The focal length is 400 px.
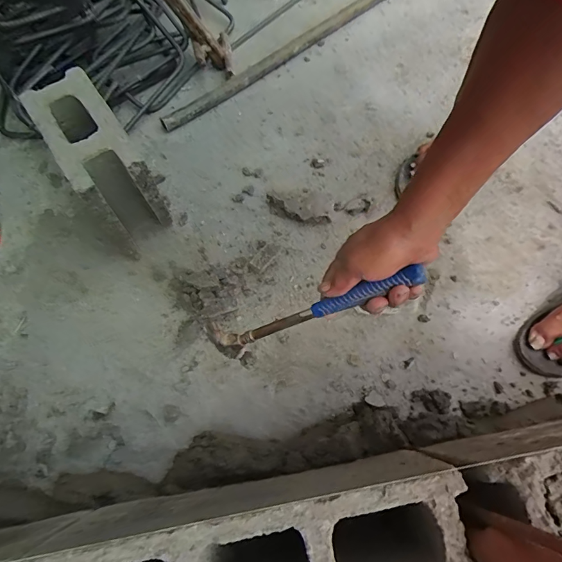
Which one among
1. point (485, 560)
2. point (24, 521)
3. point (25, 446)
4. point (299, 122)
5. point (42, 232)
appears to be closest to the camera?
point (485, 560)

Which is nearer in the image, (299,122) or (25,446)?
(25,446)

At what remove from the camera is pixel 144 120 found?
0.794 m

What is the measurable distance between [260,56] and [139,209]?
1.382ft

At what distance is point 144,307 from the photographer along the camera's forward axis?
67.2 cm

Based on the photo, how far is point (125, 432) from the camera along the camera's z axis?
0.601 m

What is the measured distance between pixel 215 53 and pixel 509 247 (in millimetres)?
674

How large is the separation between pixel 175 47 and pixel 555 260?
83.5cm

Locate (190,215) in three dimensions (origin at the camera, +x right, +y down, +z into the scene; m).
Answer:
(-0.163, -0.118, 0.726)

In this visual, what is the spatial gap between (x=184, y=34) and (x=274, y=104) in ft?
0.839

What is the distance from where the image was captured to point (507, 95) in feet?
1.022

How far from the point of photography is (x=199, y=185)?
751mm

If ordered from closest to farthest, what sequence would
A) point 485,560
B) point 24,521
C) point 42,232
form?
point 485,560 → point 24,521 → point 42,232

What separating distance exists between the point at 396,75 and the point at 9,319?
0.873 m

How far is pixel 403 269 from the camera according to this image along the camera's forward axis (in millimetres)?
402

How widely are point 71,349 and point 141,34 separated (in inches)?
23.33

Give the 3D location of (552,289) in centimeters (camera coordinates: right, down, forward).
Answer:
(46.0, 1.4, 68.1)

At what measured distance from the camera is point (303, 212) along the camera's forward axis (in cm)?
70.3

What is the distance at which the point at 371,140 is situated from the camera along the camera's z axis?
79.2 centimetres

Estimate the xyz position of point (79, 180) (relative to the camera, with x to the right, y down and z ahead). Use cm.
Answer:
(-25.6, -12.8, 51.1)

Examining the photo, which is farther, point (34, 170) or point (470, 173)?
point (34, 170)

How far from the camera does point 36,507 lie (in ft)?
1.751

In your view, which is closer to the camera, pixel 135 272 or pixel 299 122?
pixel 135 272
